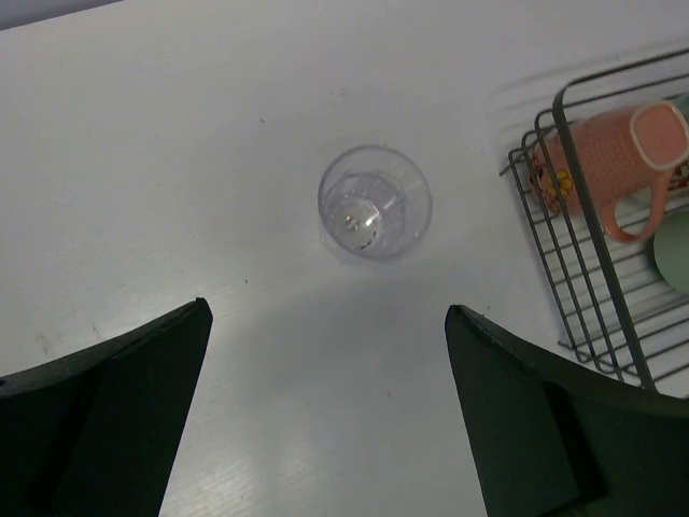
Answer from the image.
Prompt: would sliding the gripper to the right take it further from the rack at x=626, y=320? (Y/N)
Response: N.

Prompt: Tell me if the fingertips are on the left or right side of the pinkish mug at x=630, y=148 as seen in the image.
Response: Left.

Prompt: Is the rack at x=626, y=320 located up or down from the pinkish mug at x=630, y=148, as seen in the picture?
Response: Down.

